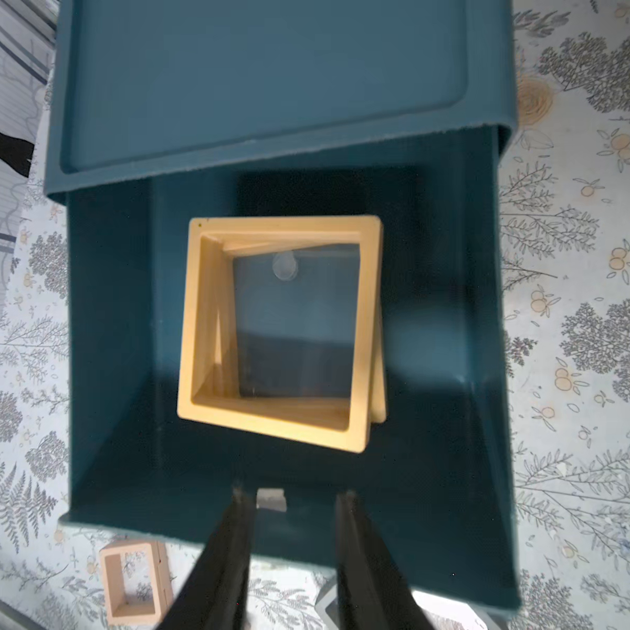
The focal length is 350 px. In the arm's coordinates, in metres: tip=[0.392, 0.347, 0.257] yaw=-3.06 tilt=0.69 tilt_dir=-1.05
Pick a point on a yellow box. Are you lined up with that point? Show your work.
Yellow box: pixel (331, 423)
Going straight down, the gripper lands at: (381, 415)
Gap right in the image ≈ -0.004 m
Gap up in the image ≈ 0.016 m (measured in the arm's xy plane; from this camera angle, the point appears below the landing spot)
Image right, in the arm's axes = (cos(yaw), sin(yaw)) = (cos(-3.06), sin(-3.06)) = (-0.997, -0.082)
Image up, in the arm's axes = (-sin(yaw), cos(yaw)) = (0.082, -0.997)
Move = gap right × image right + gap up × image up = -0.004 × (-0.997, -0.082) + 0.016 × (0.082, -0.997) = (0.005, -0.016) m
New position = tip + move = (0.392, 0.347) + (0.005, -0.016) = (0.397, 0.331) m
Distance to move = √(0.005² + (-0.016)²) = 0.017 m
Lined up (within 0.02 m)? 0.017 < 0.02, so yes
